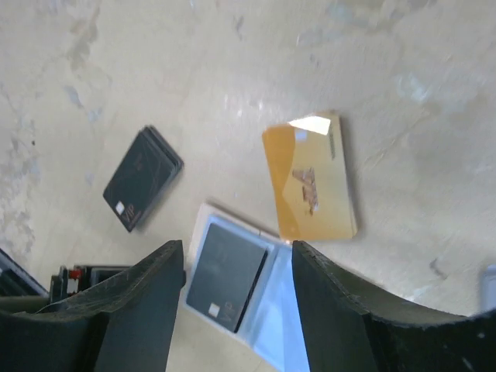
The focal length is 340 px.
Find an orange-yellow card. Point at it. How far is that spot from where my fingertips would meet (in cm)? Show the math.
Where the fingertips would meet: at (236, 250), depth ≈ 14.8 cm
Orange-yellow card: at (303, 142), depth ≈ 23.8 cm
Ahead = object depth − fingertip depth = 23.8 − 14.8 = 9.0 cm
Right of the fingertips ≈ 4.6 cm
Down from the fingertips ≈ -6.0 cm
Straight-line distance = √(ahead² + right² + down²) = √(9.0² + 4.6² + (-6.0)²) = 11.8 cm
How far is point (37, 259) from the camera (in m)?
0.449
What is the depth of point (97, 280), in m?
0.245
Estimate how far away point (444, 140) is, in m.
0.205
